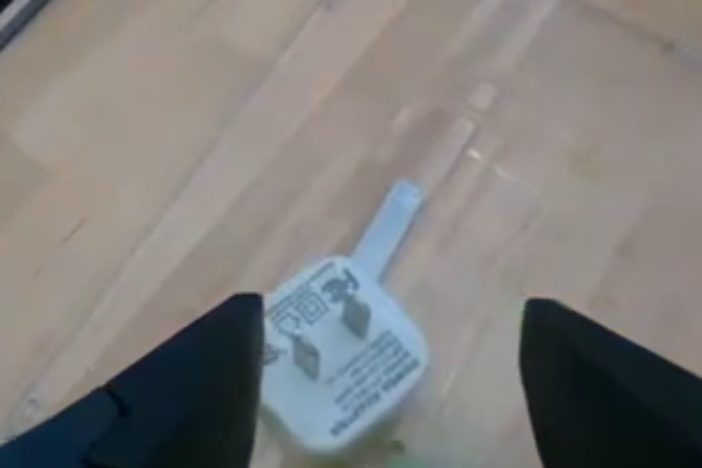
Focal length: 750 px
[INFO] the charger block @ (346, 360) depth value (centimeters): 15
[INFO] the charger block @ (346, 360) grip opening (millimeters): 34
